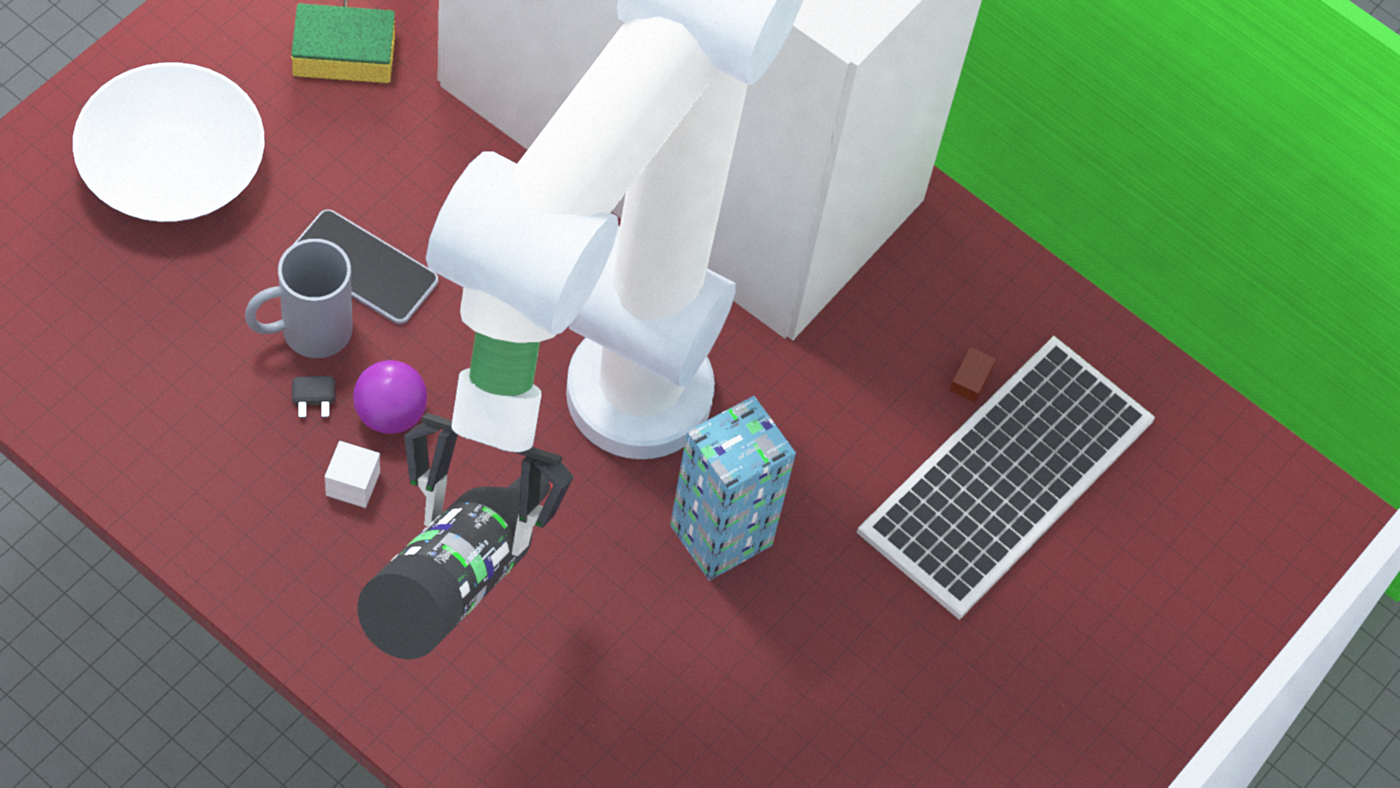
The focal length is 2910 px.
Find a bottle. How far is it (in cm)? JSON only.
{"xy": [444, 572], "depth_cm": 236.6}
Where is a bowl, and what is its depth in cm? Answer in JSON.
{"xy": [168, 142], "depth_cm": 293.7}
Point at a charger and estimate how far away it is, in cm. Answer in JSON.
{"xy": [313, 393], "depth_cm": 280.4}
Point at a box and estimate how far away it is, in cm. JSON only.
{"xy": [731, 487], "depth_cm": 259.3}
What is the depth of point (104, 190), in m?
2.88
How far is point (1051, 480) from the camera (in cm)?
282.8
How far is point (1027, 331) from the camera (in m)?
2.92
